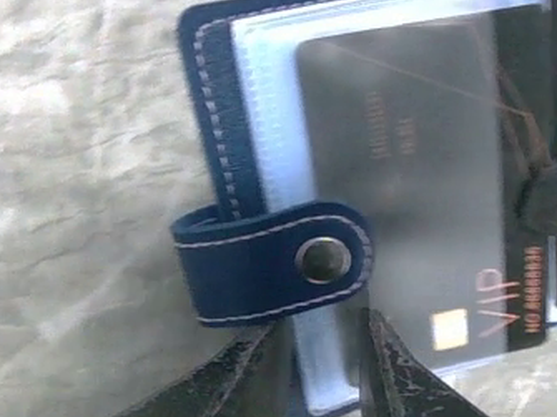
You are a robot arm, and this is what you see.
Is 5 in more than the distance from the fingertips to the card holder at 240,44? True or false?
true
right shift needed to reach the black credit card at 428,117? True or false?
true
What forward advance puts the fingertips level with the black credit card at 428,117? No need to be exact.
0.03 m
